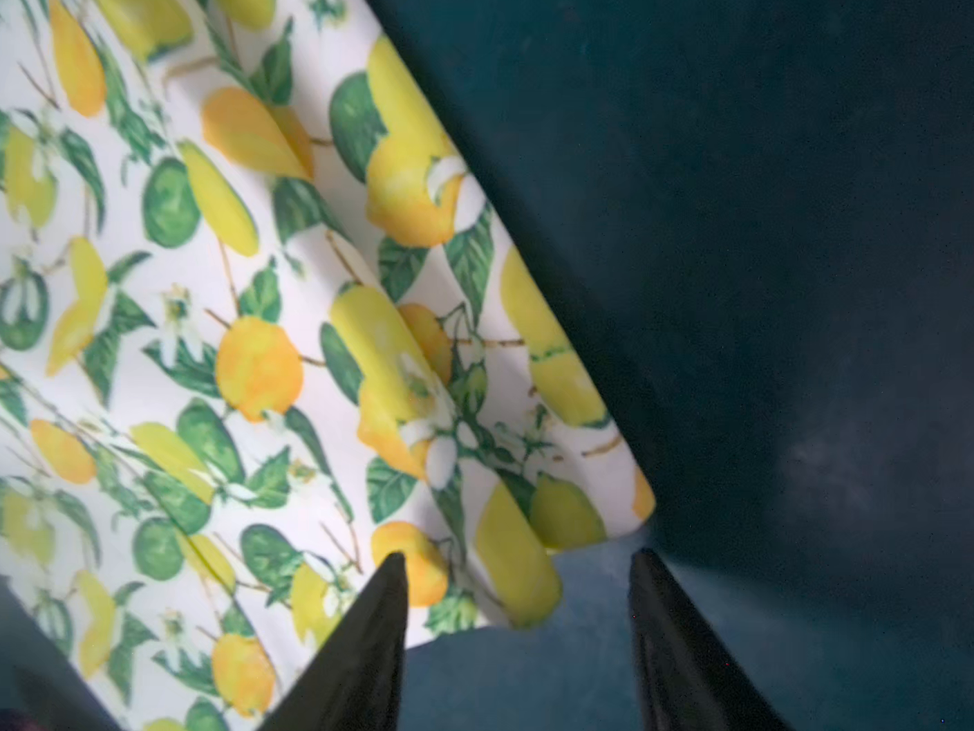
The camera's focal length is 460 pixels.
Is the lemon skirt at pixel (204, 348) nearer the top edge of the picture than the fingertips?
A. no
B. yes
B
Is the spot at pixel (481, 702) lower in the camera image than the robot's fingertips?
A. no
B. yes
B
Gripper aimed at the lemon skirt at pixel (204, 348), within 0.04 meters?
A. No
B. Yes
A
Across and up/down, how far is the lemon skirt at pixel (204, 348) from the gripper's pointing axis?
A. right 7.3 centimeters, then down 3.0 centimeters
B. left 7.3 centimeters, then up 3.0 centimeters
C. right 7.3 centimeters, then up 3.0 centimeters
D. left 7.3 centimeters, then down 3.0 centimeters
B
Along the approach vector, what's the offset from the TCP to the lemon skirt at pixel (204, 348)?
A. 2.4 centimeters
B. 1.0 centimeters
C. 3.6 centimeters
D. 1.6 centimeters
C
